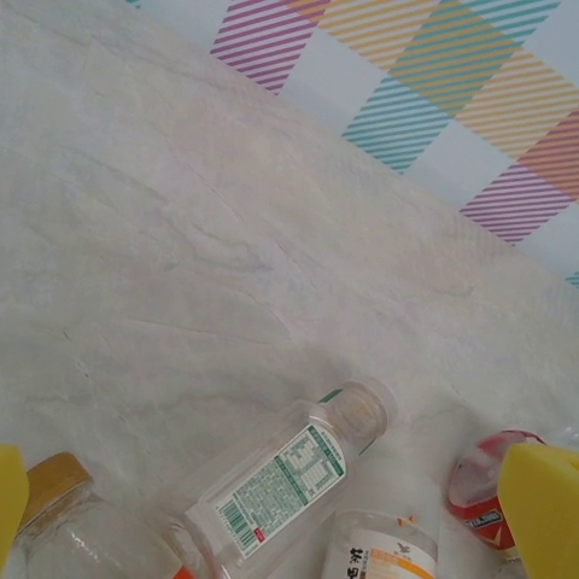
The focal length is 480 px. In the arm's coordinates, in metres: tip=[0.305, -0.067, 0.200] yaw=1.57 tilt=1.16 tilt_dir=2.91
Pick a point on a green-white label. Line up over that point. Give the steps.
Green-white label: pixel (309, 465)
Spot straight below the gripper: (84, 573)
Offset right in the picture ≈ 0.089 m
Offset up in the picture ≈ 0.046 m
Picture right, in the arm's axes = (cos(yaw), sin(yaw)) = (cos(1.57), sin(1.57)) = (0.001, 1.000)
Picture up, in the arm's axes = (-sin(yaw), cos(yaw)) = (-1.000, 0.001)
Move = offset right · picture right + offset up · picture up = 0.089 · (0.001, 1.000) + 0.046 · (-1.000, 0.001) = (-0.046, 0.089) m
Goal = tip + move = (0.305, -0.067) + (-0.046, 0.089) = (0.259, 0.022) m
Length of the move = √((-0.046)² + 0.089²) = 0.100 m
Already lined up (within 0.02 m)? 0.100 ≥ 0.02, so no
